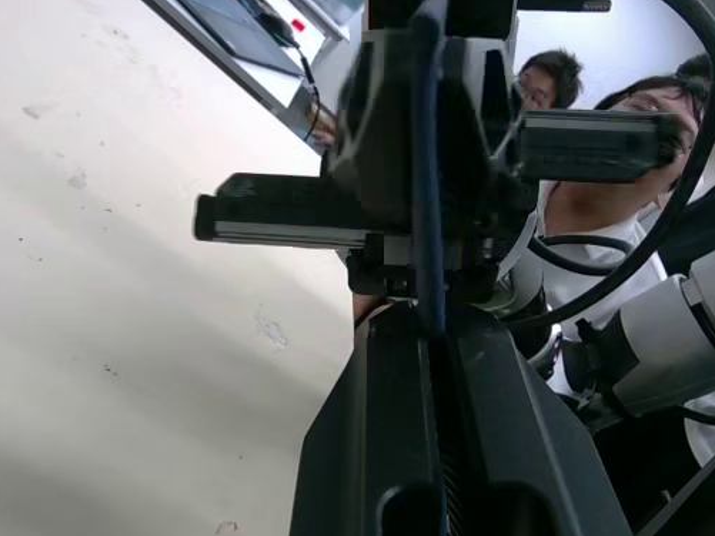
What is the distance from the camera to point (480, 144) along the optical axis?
82mm

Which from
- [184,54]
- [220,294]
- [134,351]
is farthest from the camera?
[184,54]

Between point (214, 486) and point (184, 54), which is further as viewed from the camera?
point (184, 54)

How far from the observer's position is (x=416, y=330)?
0.253ft

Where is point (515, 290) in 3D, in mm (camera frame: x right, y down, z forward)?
(81, 11, 284)

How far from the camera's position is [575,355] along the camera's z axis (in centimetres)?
33.2

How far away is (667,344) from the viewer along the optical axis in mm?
289

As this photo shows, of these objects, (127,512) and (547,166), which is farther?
(127,512)

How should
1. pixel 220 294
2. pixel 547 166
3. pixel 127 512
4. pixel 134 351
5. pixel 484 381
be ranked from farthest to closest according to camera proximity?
1. pixel 220 294
2. pixel 134 351
3. pixel 127 512
4. pixel 547 166
5. pixel 484 381

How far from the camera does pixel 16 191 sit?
0.899 feet

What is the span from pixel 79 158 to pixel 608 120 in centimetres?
29.4

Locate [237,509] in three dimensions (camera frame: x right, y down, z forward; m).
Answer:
(-0.050, 0.100, 0.235)

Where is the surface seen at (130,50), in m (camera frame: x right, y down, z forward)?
(-0.199, -0.191, 0.501)

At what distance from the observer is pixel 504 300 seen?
0.926 ft

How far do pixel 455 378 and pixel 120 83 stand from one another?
0.448 metres

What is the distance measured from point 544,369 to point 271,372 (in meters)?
0.157

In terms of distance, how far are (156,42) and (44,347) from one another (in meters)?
0.433

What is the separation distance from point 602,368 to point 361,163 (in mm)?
283

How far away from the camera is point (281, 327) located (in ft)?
1.190

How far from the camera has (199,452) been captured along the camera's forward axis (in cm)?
24.2

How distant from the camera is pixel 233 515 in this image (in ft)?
0.756

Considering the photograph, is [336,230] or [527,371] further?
[336,230]

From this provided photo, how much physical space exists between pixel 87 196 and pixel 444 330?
287 mm
